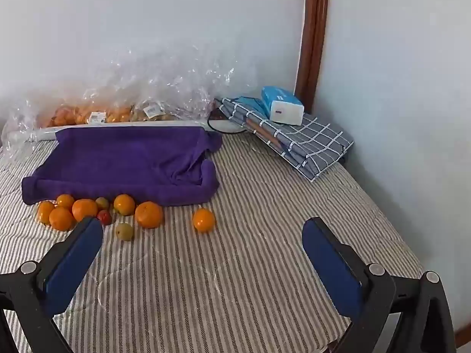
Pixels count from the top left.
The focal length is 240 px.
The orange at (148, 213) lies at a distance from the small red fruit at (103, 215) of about 0.074 meters.
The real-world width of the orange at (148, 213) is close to 0.042 meters.
